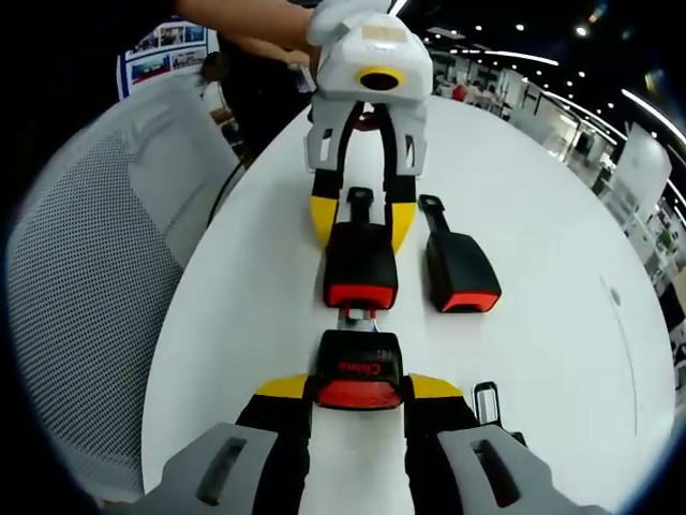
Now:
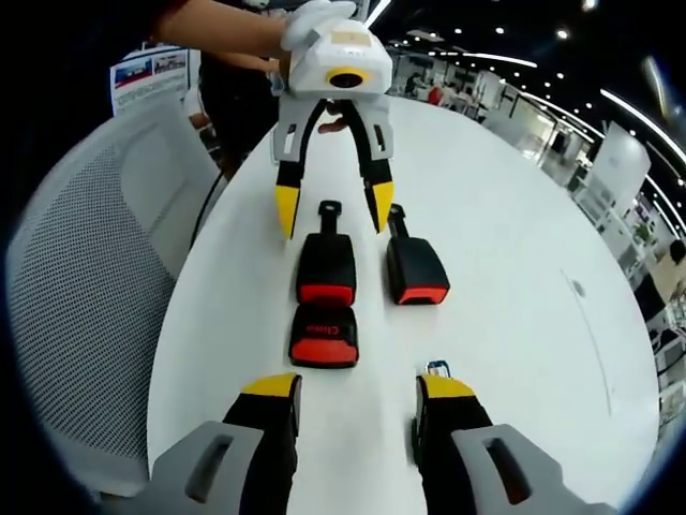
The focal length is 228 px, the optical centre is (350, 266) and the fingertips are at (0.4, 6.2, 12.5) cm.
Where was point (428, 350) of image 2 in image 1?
[476, 368]
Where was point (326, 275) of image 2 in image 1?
[361, 273]
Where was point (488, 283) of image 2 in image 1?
[532, 289]
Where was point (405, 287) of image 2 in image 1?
[452, 291]
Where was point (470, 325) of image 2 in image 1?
[517, 337]
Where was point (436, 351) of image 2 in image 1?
[484, 370]
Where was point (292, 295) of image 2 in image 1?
[316, 296]
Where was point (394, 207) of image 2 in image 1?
[431, 199]
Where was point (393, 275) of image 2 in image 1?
[437, 276]
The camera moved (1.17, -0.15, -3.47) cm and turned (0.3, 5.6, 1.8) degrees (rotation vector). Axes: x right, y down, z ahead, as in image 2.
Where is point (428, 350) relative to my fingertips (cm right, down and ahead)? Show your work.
Same point in image 1: (476, 368)
Lens distortion: too large to triangulate
Estimated depth: about 18.6 cm
Right of the camera: about 7.0 cm
Down from the camera: about 7.6 cm
Offset = (right, down, depth) - fingertips = (7.0, 7.6, 18.6) - (0.4, 6.2, 12.5) = (6.6, 1.4, 6.1) cm
Between the fingers? no
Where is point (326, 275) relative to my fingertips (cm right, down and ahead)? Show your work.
Same point in image 1: (361, 273)
Lens distortion: small
Corrected for the turn = (361, 273) rotated by (-0.3, -5.6, -1.8) degrees = (339, 274)
Disparity in x = 339 - 326 = 13 px
Pixels from centre = 339 - 350 = -11 px
Depth = (focal length * move right - pixels from centre * move ahead) / disparity = (228 * 1.17 - (-11) * (-3.47)) / 13 = (266.76 - 38.17) / 13 = 228.59 / 13 = 17.6 cm
Right of the camera = (x - centre x) * depth / focal length = (326 - 350) * 17.6 / 228 = -1.9 cm
Down from the camera = (y - centre y) * depth / focal length = (275 - 266) * 17.6 / 228 = 0.7 cm
Offset = (right, down, depth) - fingertips = (-1.9, 0.7, 17.6) - (0.4, 6.2, 12.5) = (-2.3, -5.5, 5.1) cm
Between the fingers? no
